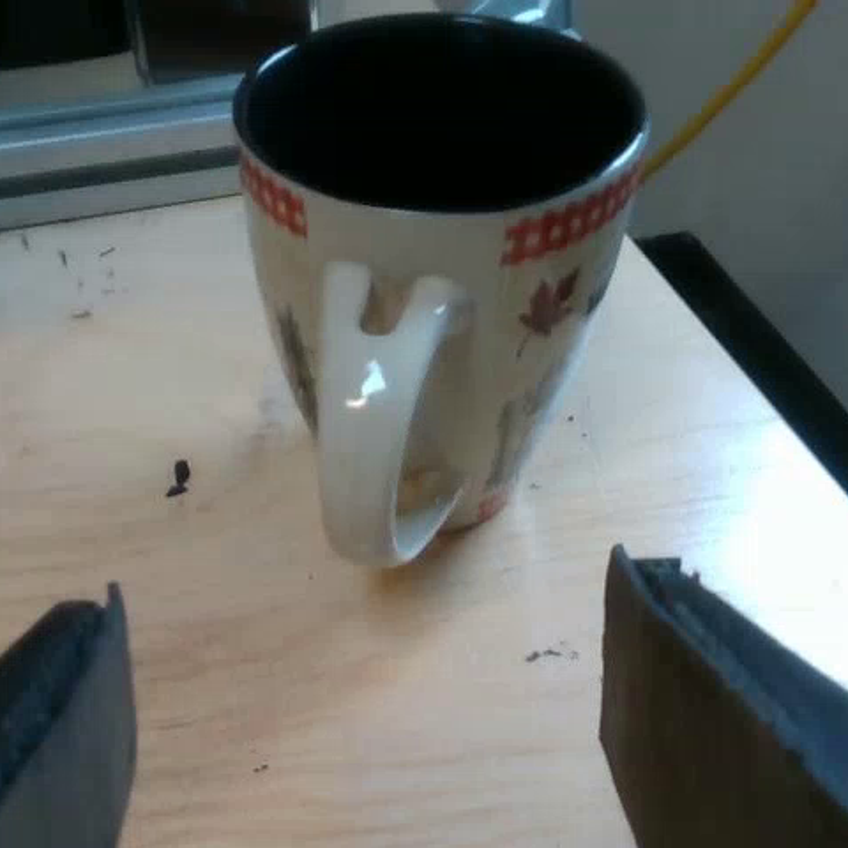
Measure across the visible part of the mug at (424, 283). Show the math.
Actual span ≈ 7.2 cm
Opposite edges: (267, 310), (619, 251)
Span in the image = sqrt((619 - 267)^2 + (310 - 251)^2) = 357 px
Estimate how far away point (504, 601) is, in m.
0.25
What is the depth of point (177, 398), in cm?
30.4
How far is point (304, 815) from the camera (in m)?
0.21
